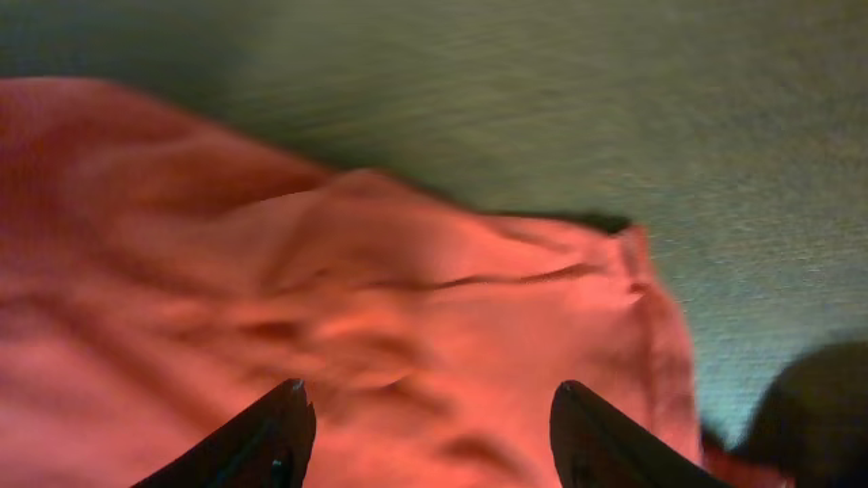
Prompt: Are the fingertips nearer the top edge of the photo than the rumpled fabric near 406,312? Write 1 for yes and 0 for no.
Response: 0

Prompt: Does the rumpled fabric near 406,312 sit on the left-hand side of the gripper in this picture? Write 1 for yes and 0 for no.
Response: 1

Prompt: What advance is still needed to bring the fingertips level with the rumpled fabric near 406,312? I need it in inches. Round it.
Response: 3in

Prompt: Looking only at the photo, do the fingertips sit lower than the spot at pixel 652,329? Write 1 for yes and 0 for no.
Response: 1

